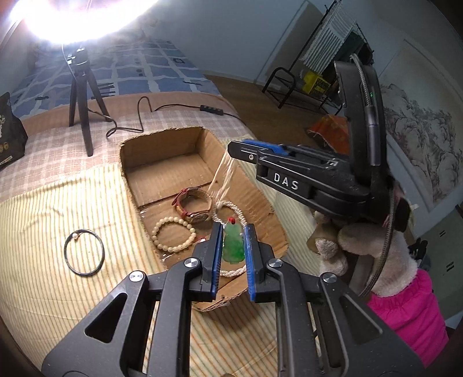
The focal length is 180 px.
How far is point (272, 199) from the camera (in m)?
0.37
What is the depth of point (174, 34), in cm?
105.1
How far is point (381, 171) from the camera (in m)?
0.08
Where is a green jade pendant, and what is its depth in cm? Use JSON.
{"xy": [233, 248], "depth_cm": 11.9}
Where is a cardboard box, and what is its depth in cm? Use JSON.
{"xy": [163, 162], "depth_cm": 30.8}
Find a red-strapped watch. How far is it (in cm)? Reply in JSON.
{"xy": [193, 217], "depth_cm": 25.3}
